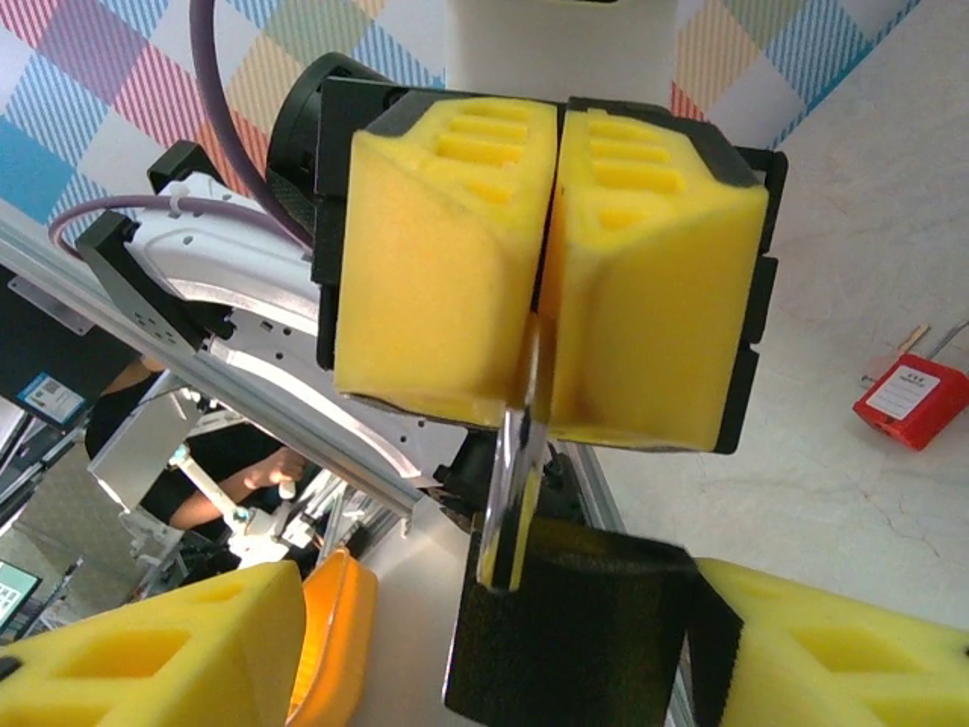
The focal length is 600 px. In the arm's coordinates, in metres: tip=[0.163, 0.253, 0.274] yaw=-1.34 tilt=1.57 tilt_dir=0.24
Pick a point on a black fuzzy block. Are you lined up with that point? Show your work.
Black fuzzy block: pixel (583, 629)
Spot straight below the gripper: below the image
Gap right in the image ~ 0.014 m
Gap up in the image ~ -0.012 m (measured in the arm's xy plane; from this camera angle, the point appears above the landing spot)
Image right, in the arm's axes = (cos(yaw), sin(yaw)) = (cos(-1.34), sin(-1.34)) = (0.229, -0.973)
Image up, in the arm's axes = (-sin(yaw), cos(yaw)) = (0.973, 0.229)
Move = gap right * image right + gap up * image up = 0.014 * (0.229, -0.973) + (-0.012) * (0.973, 0.229) = (-0.008, -0.016) m
Target = tip + move = (0.163, 0.253) + (-0.008, -0.016) = (0.155, 0.237) m
Length of the move = sqrt((-0.008)**2 + (-0.016)**2) = 0.018 m
Lined up (within 0.02 m)? 0.018 < 0.02, so yes
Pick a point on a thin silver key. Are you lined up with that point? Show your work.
Thin silver key: pixel (512, 500)
Spot straight below the gripper: below the image
Gap right in the image ~ 0.025 m
Gap up in the image ~ -0.016 m (measured in the arm's xy plane; from this camera angle, the point appears above the landing spot)
Image right, in the arm's axes = (cos(yaw), sin(yaw)) = (cos(-1.34), sin(-1.34)) = (0.229, -0.973)
Image up, in the arm's axes = (-sin(yaw), cos(yaw)) = (0.973, 0.229)
Move = gap right * image right + gap up * image up = 0.025 * (0.229, -0.973) + (-0.016) * (0.973, 0.229) = (-0.010, -0.028) m
Target = tip + move = (0.163, 0.253) + (-0.010, -0.028) = (0.153, 0.225) m
Length of the move = sqrt((-0.010)**2 + (-0.028)**2) = 0.030 m
Lined up (within 0.02 m)? 0.030 >= 0.02, so no
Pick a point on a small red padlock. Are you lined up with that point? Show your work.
Small red padlock: pixel (913, 397)
Spot straight below the gripper: below the image
Gap right in the image ~ 0.096 m
Gap up in the image ~ 0.220 m
Image right, in the arm's axes = (cos(yaw), sin(yaw)) = (cos(-1.34), sin(-1.34)) = (0.229, -0.973)
Image up, in the arm's axes = (-sin(yaw), cos(yaw)) = (0.973, 0.229)
Move = gap right * image right + gap up * image up = 0.096 * (0.229, -0.973) + 0.220 * (0.973, 0.229) = (0.236, -0.043) m
Target = tip + move = (0.163, 0.253) + (0.236, -0.043) = (0.399, 0.210) m
Length of the move = sqrt(0.236**2 + (-0.043)**2) = 0.240 m
Lined up (within 0.02 m)? 0.240 >= 0.02, so no
